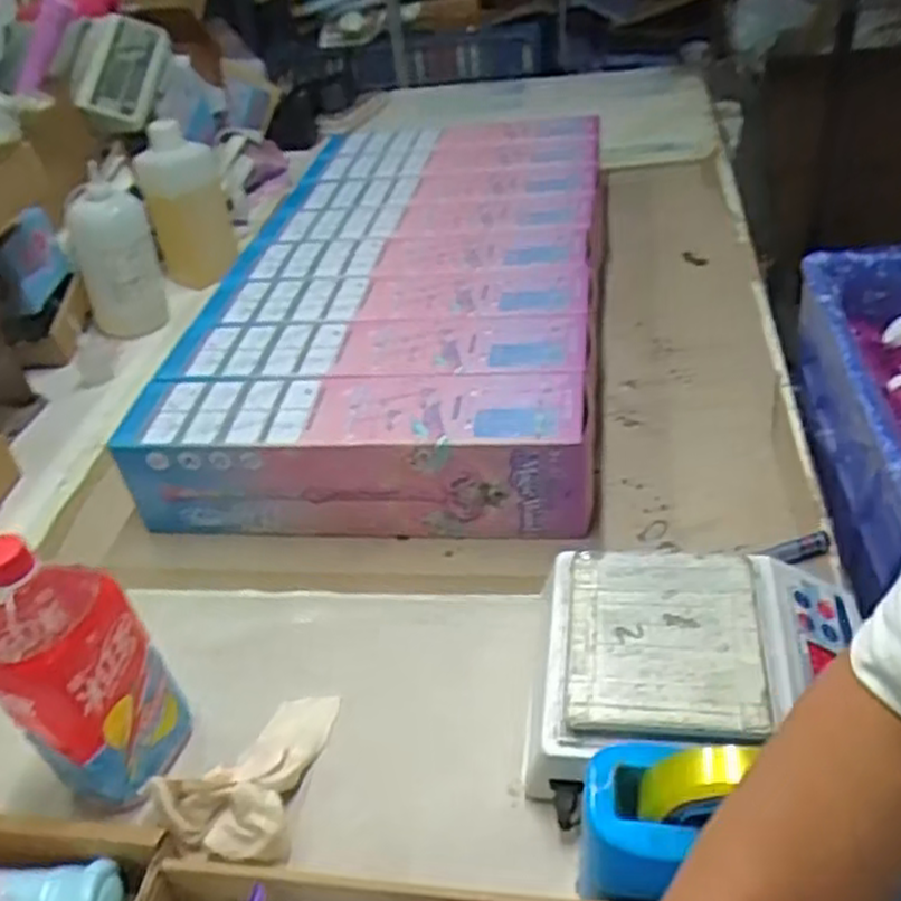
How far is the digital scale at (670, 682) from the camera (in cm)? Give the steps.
Edge pixels: (542, 623), (859, 623)
Physical size ~ 22.0 cm
Size in the image = 859 - 542 = 317 px
Focal length ~ 860 px
Distance = focal length * physical size / size in the image = 860 * 22.0 / 317 = 59.7 cm
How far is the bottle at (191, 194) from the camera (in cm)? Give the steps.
Edge pixels: (158, 120), (213, 284)
Physical size ~ 24.2 cm
Size in the image = sqrt((213 - 158)**2 + (284 - 120)**2) = 173 px
Distance = focal length * physical size / size in the image = 860 * 24.2 / 173 = 120.3 cm
